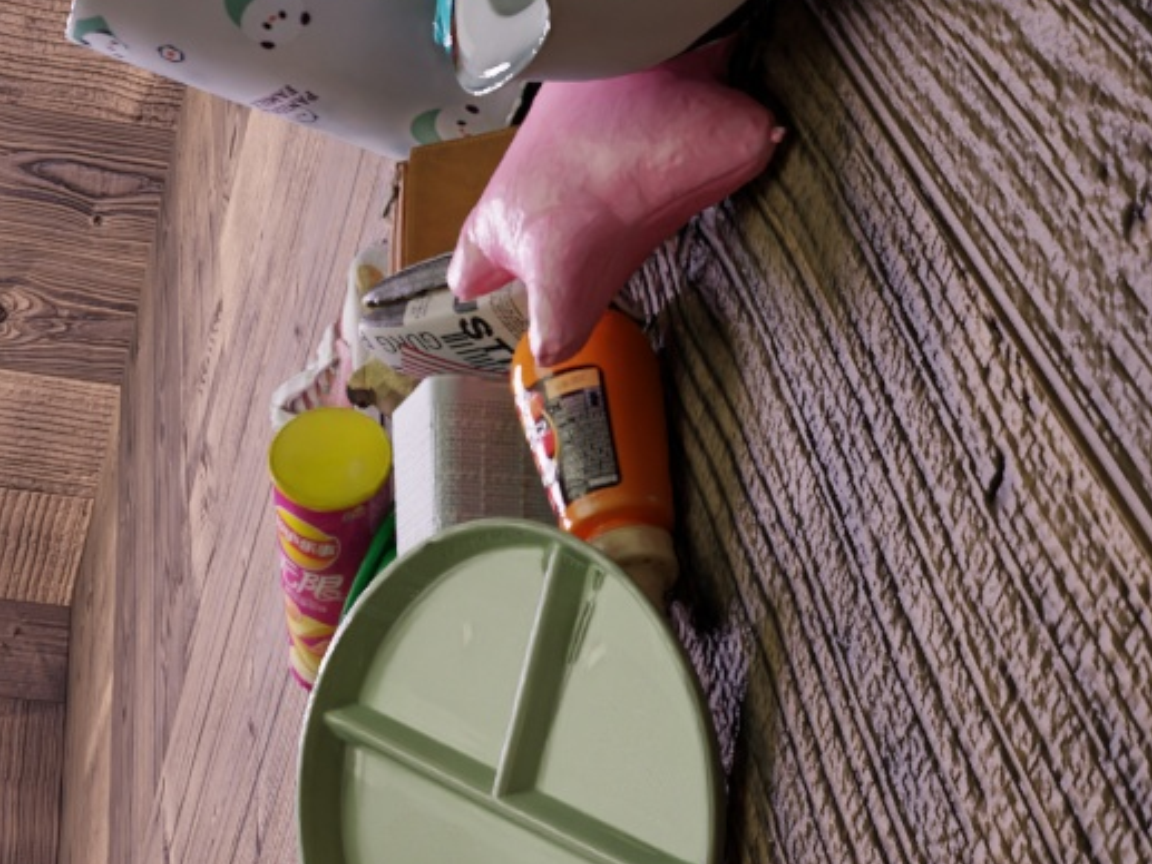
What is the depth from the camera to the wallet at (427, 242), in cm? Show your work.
Edges: (441, 143), (441, 375)
Physical size parallel to the image plane: about 12.3 cm
Size in the image = 375 - 143 = 232 px
Focal length: about 2040 px
Depth = focal length * physical size / size in the image = 2040 * 12.3 / 232 = 108.2 cm
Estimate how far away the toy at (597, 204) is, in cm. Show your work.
Edges: (464, 298), (726, 43)
Physical size parallel to the image plane: about 15.6 cm
Size in the image = sqrt((726 - 464)^2 + (298 - 43)^2) = 366 px
Depth = focal length * physical size / size in the image = 2040 * 15.6 / 366 = 87.0 cm
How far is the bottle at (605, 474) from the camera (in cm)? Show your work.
Edges: (605, 312), (664, 605)
Physical size parallel to the image plane: about 12.9 cm
Size in the image = sqrt((664 - 605)^2 + (605 - 312)^2) = 299 px
Depth = focal length * physical size / size in the image = 2040 * 12.9 / 299 = 88.0 cm
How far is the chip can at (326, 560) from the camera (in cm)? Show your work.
Edges: (287, 420), (312, 684)
Physical size parallel to the image plane: about 16.0 cm
Size in the image = sqrt((312 - 287)^2 + (684 - 420)^2) = 265 px
Depth = focal length * physical size / size in the image = 2040 * 16.0 / 265 = 123.2 cm
